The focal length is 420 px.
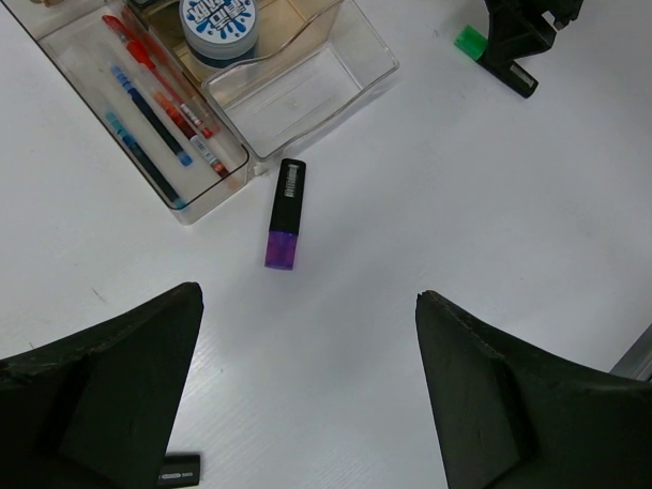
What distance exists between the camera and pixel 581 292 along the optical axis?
449 millimetres

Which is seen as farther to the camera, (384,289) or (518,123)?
(518,123)

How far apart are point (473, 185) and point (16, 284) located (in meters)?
0.437

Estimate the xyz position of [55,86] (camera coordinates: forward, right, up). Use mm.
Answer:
(380, -247, 145)

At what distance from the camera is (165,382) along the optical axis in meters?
0.118

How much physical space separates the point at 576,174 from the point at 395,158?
21.5cm

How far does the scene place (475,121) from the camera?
0.458 meters

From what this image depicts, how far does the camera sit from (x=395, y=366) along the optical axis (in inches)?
15.60

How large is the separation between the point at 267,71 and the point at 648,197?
0.453m

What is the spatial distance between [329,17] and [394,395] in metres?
0.356

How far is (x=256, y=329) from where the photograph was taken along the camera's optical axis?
0.378 m

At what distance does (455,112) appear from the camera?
455 mm

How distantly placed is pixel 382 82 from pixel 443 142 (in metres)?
0.090

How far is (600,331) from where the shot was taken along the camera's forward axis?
445mm

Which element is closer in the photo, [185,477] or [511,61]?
[185,477]

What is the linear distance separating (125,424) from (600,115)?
1.888ft

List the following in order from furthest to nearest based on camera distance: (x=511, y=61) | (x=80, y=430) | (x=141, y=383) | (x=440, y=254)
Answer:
1. (x=511, y=61)
2. (x=440, y=254)
3. (x=141, y=383)
4. (x=80, y=430)

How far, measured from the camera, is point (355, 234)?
411mm

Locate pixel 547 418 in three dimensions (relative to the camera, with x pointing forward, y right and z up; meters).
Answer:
(0.061, 0.032, -0.026)

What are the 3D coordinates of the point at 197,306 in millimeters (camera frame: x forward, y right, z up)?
(149, -46, -22)

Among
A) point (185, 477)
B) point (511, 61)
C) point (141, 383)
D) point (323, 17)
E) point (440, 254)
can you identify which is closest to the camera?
point (141, 383)

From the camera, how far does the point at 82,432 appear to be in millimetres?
78

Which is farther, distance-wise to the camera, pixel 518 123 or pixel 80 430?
pixel 518 123
